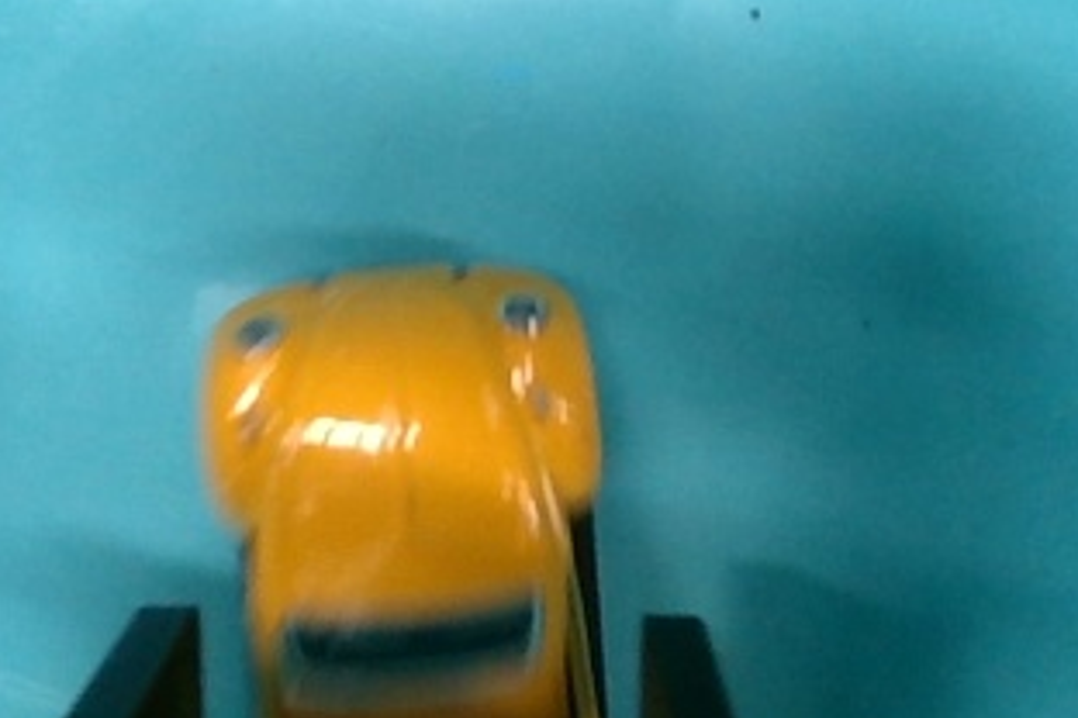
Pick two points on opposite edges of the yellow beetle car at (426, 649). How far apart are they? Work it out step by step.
True span ≈ 3.9 cm
Edges: (257, 668), (597, 630)
Span in pixels = sqrt((597 - 257)^2 + (668 - 630)^2) = 342 px
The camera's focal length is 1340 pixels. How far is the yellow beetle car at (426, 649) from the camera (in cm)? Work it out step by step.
Depth = focal length * true span / span in pixels = 1340 * 3.9 / 342 = 15.3 cm
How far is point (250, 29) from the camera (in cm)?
17.8
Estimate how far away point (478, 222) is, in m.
0.182
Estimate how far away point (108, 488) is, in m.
0.187
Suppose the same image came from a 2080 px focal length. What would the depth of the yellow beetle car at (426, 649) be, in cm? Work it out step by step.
Depth = focal length * true span / span in pixels = 2080 * 3.9 / 342 = 23.7 cm
